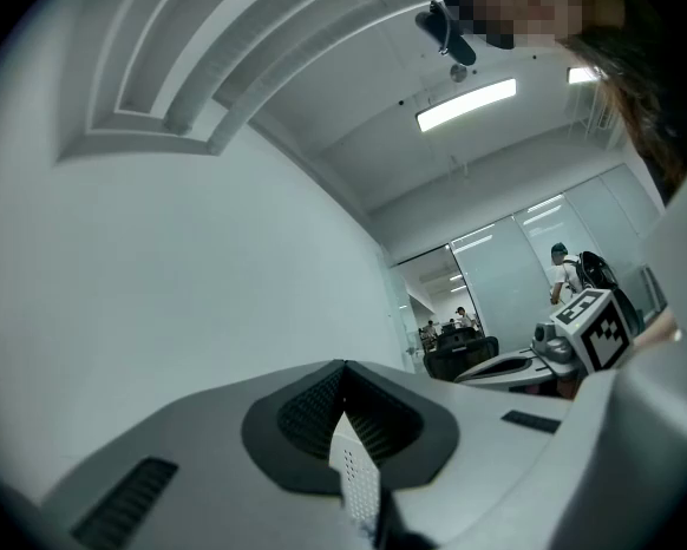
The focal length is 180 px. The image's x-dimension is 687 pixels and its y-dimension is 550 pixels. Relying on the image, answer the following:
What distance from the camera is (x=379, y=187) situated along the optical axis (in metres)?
2.815

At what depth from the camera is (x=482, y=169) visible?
7.825 feet

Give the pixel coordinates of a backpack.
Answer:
(599, 270)

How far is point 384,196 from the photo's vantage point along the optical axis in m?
3.014

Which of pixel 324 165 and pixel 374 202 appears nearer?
pixel 324 165

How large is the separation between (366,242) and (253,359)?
1.854 m

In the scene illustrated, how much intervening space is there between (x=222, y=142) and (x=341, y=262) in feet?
3.464

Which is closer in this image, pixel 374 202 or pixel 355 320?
pixel 355 320

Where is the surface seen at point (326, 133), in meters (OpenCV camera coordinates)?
(-0.196, -1.612, 1.715)

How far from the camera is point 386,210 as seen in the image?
3203mm

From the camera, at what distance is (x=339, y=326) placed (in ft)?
3.379

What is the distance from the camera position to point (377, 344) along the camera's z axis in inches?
54.04

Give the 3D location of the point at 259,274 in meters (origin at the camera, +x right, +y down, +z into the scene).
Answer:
(-0.342, -0.003, 0.680)

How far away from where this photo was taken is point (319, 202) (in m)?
1.420

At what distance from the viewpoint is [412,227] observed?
9.497ft

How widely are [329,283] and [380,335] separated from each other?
2.415ft

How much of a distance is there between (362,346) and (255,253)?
0.903 meters

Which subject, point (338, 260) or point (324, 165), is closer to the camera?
point (338, 260)
